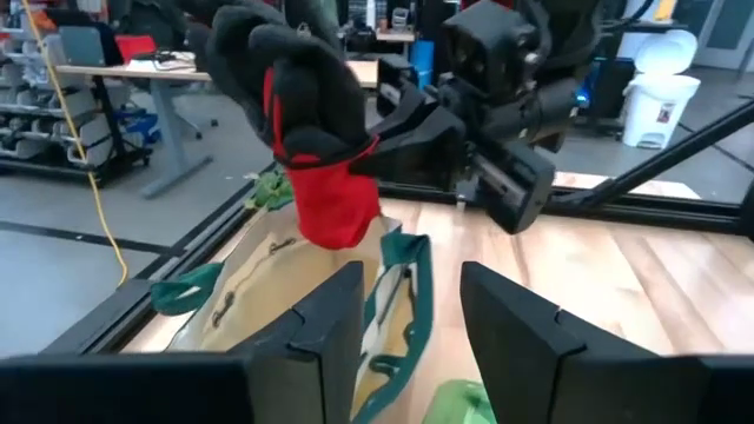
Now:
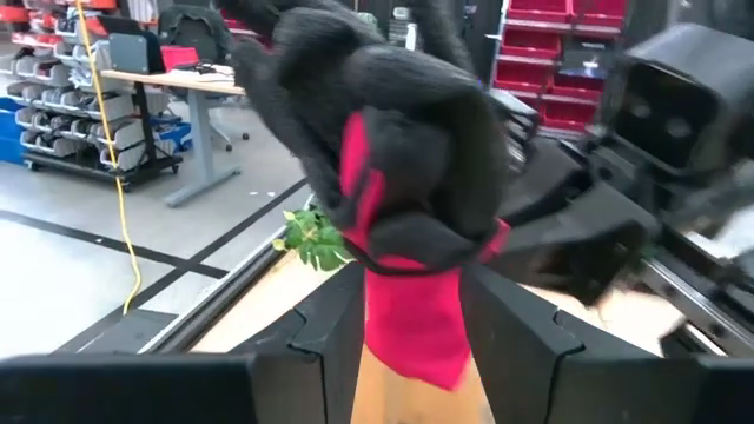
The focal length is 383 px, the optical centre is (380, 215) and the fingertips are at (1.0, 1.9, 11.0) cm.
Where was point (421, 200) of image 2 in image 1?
[315, 119]
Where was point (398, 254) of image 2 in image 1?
[302, 153]
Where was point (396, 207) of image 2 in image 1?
[297, 123]
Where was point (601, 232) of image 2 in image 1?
[435, 137]
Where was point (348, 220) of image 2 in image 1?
[269, 135]
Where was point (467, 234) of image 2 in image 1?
[346, 140]
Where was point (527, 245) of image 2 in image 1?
[390, 149]
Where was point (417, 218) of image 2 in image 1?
[310, 128]
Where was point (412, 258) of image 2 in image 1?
[311, 154]
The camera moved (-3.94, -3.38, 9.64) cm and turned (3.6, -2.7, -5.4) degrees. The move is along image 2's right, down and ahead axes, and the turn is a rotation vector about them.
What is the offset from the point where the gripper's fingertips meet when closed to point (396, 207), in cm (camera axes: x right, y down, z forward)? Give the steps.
Same point in image 1: (297, 123)
Lens distortion: small
With the camera's turn undone = (297, 123) rotated by (-3.6, 2.7, 5.4) degrees = (324, 142)
Shift in x = 324 − 396 = -72 px
Pixels from centre = 324 − 380 = -56 px
Depth = (focal length × move right − pixels from centre × move ahead) ÷ shift = (383 × (-3.94) − (-56) × 9.64) ÷ (-72) = (-1509.02 − (-539.84)) ÷ (-72) = -969.18 ÷ (-72) = 13.5 cm
Right of the camera = (x − centre x) × depth ÷ focal length = (396 − 380) × 13.5 ÷ 383 = 0.6 cm
Down from the camera = (y − centre y) × depth ÷ focal length = (207 − 215) × 13.5 ÷ 383 = -0.3 cm
Offset = (right, down, depth) − fingertips = (0.6, -0.3, 13.5) − (1.0, 1.9, 11.0) = (-0.4, -2.2, 2.5) cm
Between the fingers? no
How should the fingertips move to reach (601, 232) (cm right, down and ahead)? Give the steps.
Same point in image 1: (435, 137)
Lens distortion: small
With the camera's turn undone = (435, 137) rotated by (-3.6, 2.7, 5.4) degrees = (459, 168)
Shift in x = 459 − 601 = -142 px
Pixels from centre = 459 − 380 = 79 px
Depth = (focal length × move right − pixels from centre × move ahead) ÷ shift = (383 × (-3.94) − 79 × 9.64) ÷ (-142) = (-1509.02 − 761.56) ÷ (-142) = -2270.58 ÷ (-142) = 16.0 cm
Right of the camera = (x − centre x) × depth ÷ focal length = (601 − 380) × 16.0 ÷ 383 = 9.2 cm
Down from the camera = (y − centre y) × depth ÷ focal length = (232 − 215) × 16.0 ÷ 383 = 0.7 cm
Offset = (right, down, depth) − fingertips = (9.2, 0.7, 16.0) − (1.0, 1.9, 11.0) = (8.2, -1.2, 5.0) cm
Between the fingers? no
